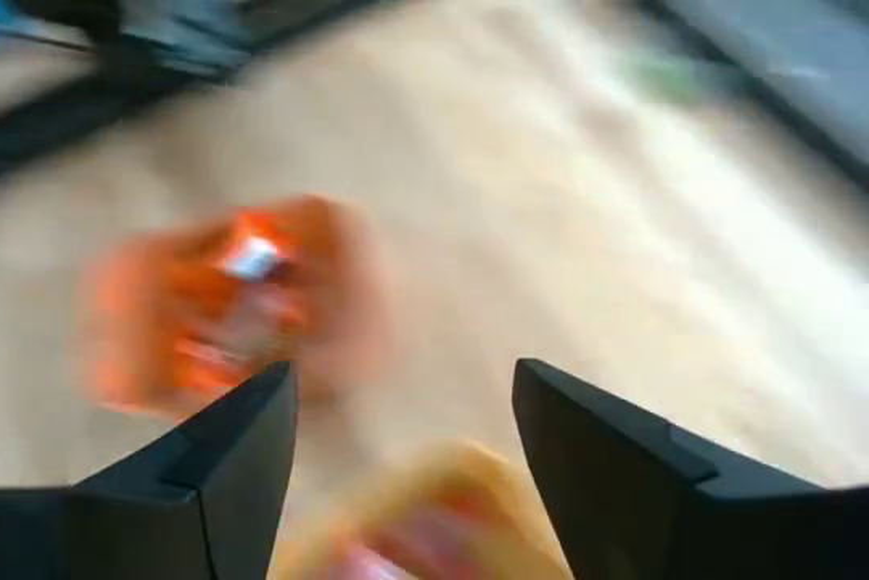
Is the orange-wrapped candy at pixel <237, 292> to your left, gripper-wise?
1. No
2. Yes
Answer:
2.
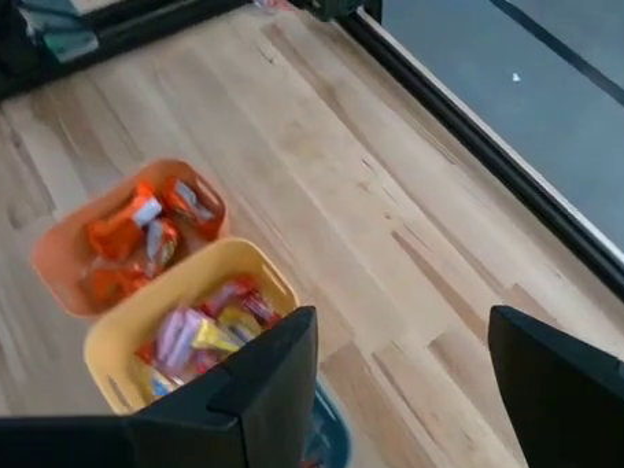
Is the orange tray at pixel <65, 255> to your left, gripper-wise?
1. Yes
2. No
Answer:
1.
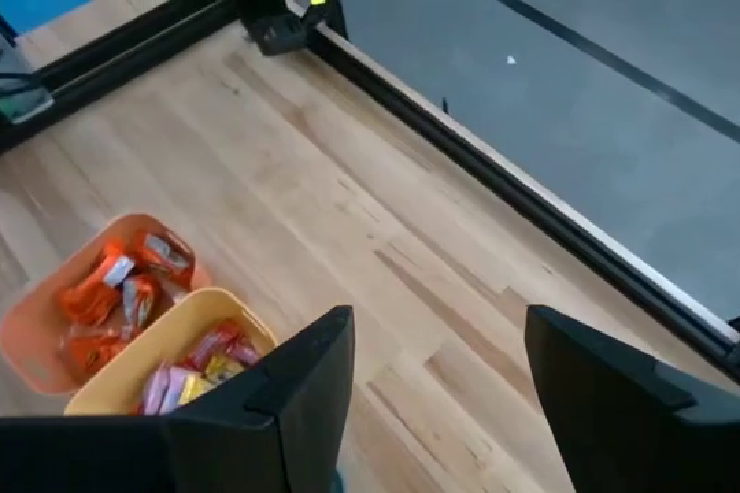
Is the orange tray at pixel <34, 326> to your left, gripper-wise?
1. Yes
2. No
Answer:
1.
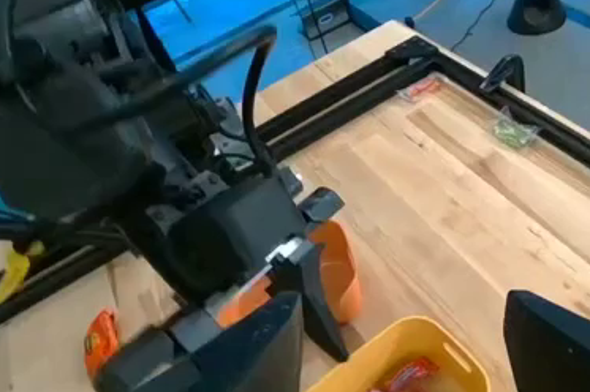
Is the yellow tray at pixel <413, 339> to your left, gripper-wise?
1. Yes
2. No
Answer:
2.
